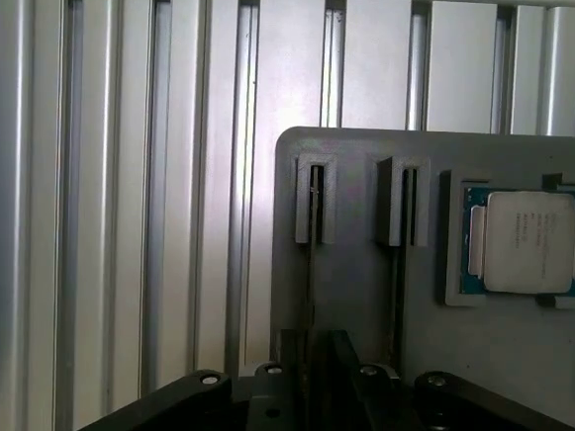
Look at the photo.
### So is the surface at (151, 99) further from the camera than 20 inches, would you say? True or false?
False

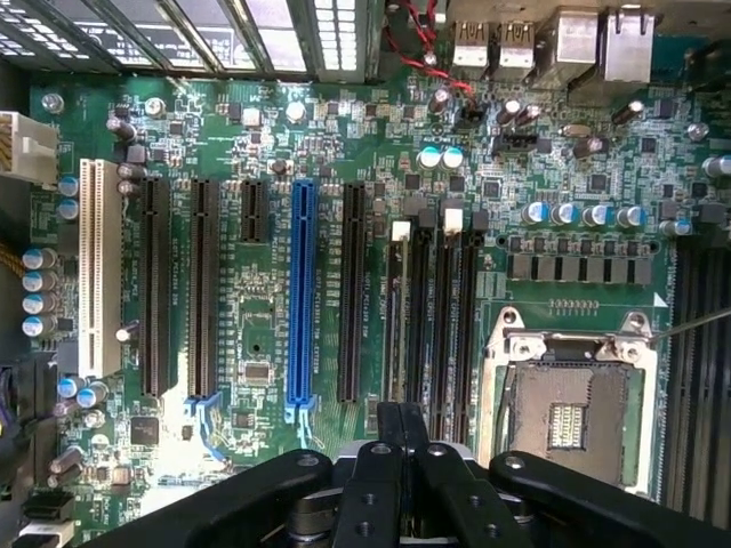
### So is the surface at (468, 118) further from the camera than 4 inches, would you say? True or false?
True

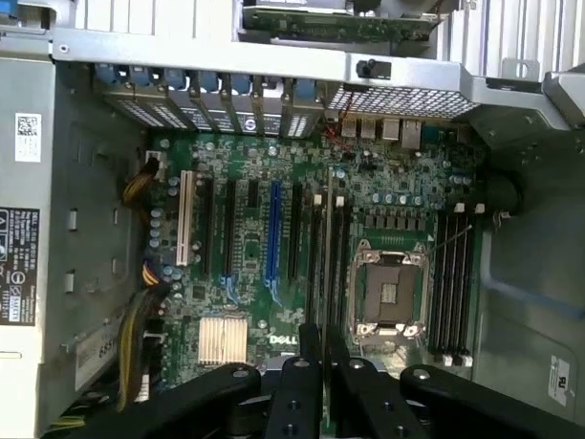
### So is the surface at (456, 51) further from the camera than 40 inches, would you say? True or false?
False

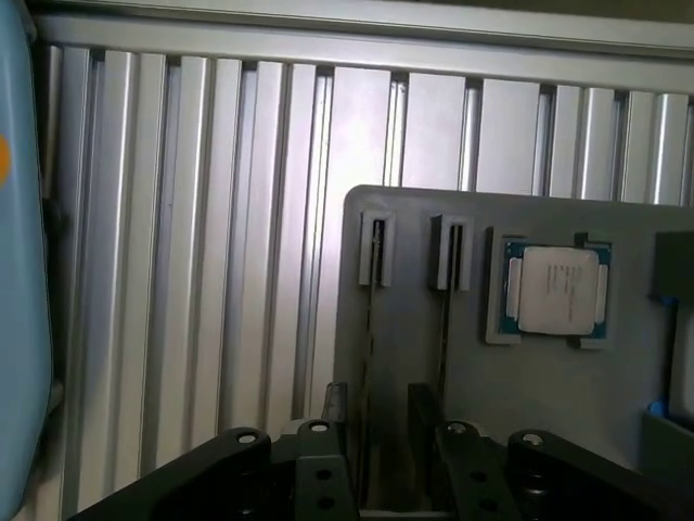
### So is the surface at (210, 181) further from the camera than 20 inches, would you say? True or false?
False

